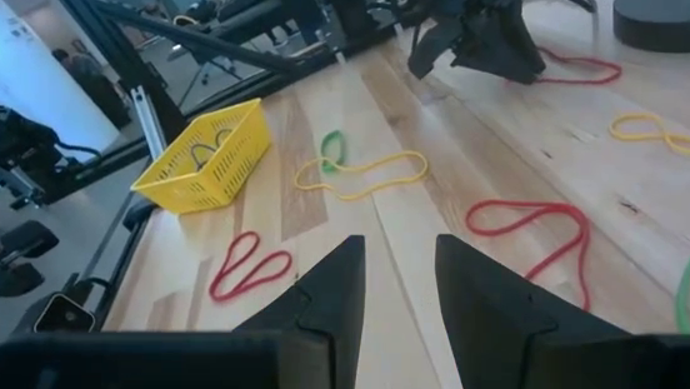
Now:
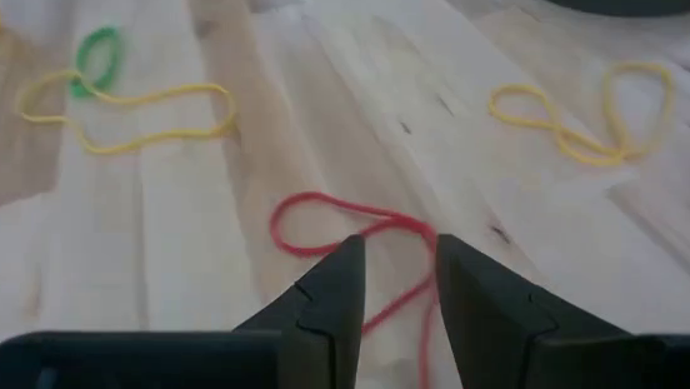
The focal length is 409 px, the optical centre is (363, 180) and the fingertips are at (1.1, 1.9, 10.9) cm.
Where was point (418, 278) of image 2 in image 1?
[572, 237]
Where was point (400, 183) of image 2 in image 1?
[549, 187]
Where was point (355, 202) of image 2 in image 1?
[520, 201]
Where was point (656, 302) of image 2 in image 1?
out of view
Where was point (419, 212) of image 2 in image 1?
[567, 201]
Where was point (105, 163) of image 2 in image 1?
[353, 204]
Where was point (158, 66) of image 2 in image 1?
[371, 147]
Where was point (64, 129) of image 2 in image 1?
[324, 190]
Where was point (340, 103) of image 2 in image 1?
[498, 148]
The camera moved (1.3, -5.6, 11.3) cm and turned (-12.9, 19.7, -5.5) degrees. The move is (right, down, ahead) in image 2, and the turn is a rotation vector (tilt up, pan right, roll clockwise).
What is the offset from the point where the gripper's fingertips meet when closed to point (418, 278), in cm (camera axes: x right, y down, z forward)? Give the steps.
In image 1: (572, 237)
Lens distortion: small
Without the rotation = (572, 237) rotated by (12.9, -19.7, 5.5) degrees = (413, 154)
Shift in y = 154 - 278 = -124 px
Pixels from centre = 154 - 180 = -26 px
Depth = (focal length * move down - pixels from centre * move ahead) / shift = (409 * (-5.6) - (-26) * 11.3) / (-124) = (-2290.4 - (-293.8)) / (-124) = -1996.6 / (-124) = 16.1 cm
Right of the camera = (x - centre x) * depth / focal length = (418 - 363) * 16.1 / 409 = 2.2 cm
Down from the camera = (y - centre y) * depth / focal length = (278 - 180) * 16.1 / 409 = 3.9 cm
From the fingertips = (right, down, depth) - fingertips = (2.2, 3.9, 16.1) - (1.1, 1.9, 10.9) = (1.1, 2.0, 5.2) cm
Between the fingers? no
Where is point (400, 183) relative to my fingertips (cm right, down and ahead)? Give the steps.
In image 1: (549, 187)
Lens distortion: small
Without the rotation = (549, 187) rotated by (12.9, -19.7, 5.5) degrees = (401, 107)
Shift in y = 107 - 183 = -76 px
Pixels from centre = 107 - 180 = -73 px
Depth = (focal length * move down - pixels from centre * move ahead) / shift = (409 * (-5.6) - (-73) * 11.3) / (-76) = (-2290.4 - (-824.9)) / (-76) = -1465.5 / (-76) = 19.3 cm
Right of the camera = (x - centre x) * depth / focal length = (400 - 363) * 19.3 / 409 = 1.7 cm
Down from the camera = (y - centre y) * depth / focal length = (183 - 180) * 19.3 / 409 = 0.1 cm
From the fingertips = (right, down, depth) - fingertips = (1.7, 0.1, 19.3) - (1.1, 1.9, 10.9) = (0.6, -1.8, 8.4) cm
Between the fingers? no
